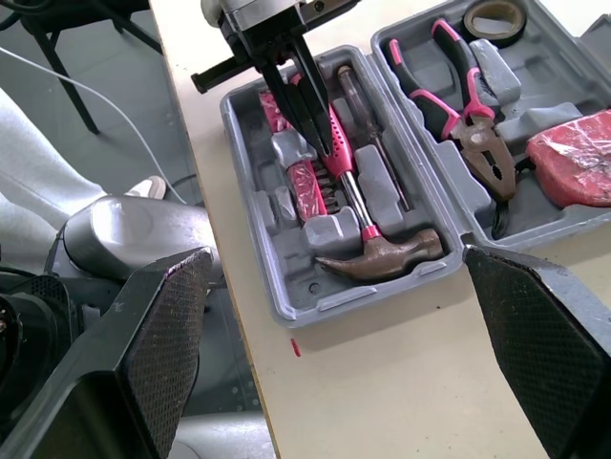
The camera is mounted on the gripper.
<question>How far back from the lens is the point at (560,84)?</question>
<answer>0.254m.</answer>
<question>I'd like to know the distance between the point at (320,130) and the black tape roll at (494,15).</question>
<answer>0.175m.</answer>
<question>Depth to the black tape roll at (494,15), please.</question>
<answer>0.287m.</answer>
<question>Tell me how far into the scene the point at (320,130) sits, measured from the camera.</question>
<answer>0.246m.</answer>
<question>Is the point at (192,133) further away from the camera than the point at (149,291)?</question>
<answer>Yes.</answer>
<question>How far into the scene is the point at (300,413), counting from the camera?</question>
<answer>0.220m.</answer>
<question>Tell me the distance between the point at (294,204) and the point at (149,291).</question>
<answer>0.193m.</answer>
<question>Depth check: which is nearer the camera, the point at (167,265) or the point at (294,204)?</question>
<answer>The point at (167,265).</answer>
